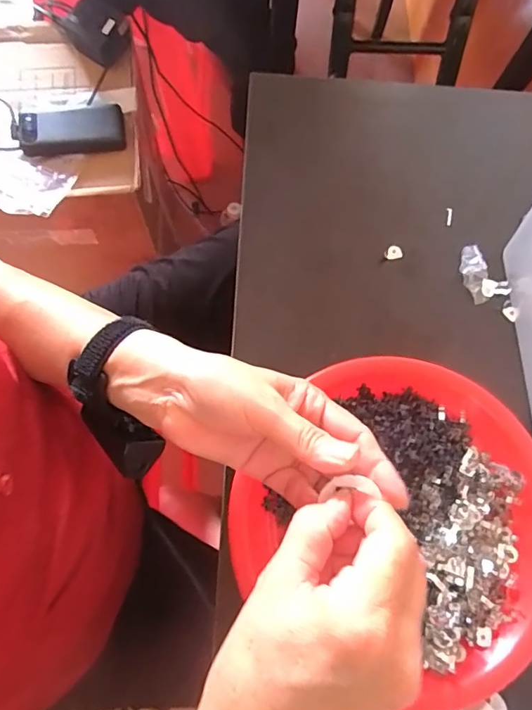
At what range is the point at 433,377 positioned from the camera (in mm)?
364

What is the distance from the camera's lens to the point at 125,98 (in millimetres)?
757

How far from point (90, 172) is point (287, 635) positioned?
70.8cm

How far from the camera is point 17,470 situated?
30.4 centimetres

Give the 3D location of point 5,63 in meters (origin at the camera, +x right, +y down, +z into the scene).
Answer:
(-0.414, -0.463, 0.745)

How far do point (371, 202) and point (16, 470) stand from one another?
0.363 metres

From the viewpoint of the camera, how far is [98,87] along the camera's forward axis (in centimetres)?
75.5

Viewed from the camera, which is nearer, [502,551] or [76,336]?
[76,336]

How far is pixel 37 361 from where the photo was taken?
324 mm

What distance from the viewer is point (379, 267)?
416 mm

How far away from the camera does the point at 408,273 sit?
1.353ft

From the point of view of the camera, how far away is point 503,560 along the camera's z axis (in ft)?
1.132

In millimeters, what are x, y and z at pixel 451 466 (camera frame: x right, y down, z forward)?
(138, 83, 354)

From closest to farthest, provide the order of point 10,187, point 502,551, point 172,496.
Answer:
point 502,551 → point 10,187 → point 172,496

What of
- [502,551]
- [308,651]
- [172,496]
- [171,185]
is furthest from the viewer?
[171,185]

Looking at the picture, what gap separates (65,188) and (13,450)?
52.5 centimetres

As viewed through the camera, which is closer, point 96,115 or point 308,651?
point 308,651

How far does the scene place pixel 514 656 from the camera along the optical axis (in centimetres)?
31.8

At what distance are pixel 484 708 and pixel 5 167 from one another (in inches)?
33.15

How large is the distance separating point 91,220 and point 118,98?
199mm

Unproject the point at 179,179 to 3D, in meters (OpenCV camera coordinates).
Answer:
(-0.216, -0.437, 1.177)

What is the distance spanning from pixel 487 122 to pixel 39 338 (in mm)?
460

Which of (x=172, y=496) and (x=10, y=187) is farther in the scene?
(x=172, y=496)
